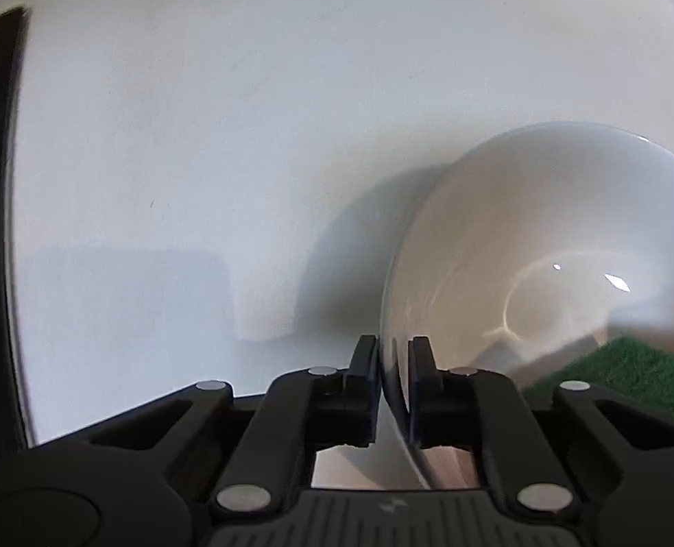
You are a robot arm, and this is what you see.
### what depth is the spot at pixel (194, 319) at
[m]
0.176 meters

### How far away does the spot at pixel (21, 308) sit from the point where this was shot, in m?
0.173 meters

### Depth estimate for the spot at pixel (455, 33), please. [m]
0.234 meters

### What's the z-distance of the spot at pixel (434, 386) from the camera, in m?
0.098 meters

### From the viewpoint of this shot, is the spot at pixel (458, 437) under 0.2 meters away?
Yep

### For this image, determine the depth of the spot at pixel (141, 373). [m]
0.167 meters

